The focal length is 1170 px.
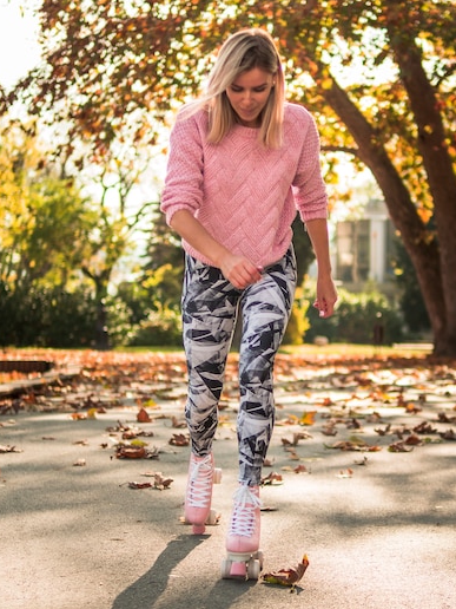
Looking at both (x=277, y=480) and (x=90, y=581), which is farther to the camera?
(x=277, y=480)

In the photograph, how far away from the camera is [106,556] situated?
4309 millimetres

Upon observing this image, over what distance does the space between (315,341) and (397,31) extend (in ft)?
97.0

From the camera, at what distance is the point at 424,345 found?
4228 centimetres

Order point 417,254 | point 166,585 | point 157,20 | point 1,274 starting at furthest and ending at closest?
point 1,274 → point 417,254 → point 157,20 → point 166,585

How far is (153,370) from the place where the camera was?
18273 mm

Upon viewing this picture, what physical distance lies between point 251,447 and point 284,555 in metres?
0.47

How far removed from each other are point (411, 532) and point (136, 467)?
2238 millimetres

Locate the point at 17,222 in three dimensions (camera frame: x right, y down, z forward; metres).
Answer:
(-6.28, -2.44, 34.84)

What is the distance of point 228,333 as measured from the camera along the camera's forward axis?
14.9 ft

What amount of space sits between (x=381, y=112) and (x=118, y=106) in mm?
4568

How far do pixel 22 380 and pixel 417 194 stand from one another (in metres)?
13.4

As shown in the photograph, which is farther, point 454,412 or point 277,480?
point 454,412

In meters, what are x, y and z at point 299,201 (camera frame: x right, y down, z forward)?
(0.29, -0.41, 4.67)

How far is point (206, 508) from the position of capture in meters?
4.74

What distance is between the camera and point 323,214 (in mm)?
4665

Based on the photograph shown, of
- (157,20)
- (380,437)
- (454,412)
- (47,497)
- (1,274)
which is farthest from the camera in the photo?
(1,274)

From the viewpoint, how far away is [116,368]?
59.7ft

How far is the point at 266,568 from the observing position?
13.6ft

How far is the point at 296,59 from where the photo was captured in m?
16.2

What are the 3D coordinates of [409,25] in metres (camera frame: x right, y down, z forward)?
(2.56, -3.93, 16.35)

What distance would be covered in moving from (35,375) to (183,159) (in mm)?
9675

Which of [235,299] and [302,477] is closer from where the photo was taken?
[235,299]
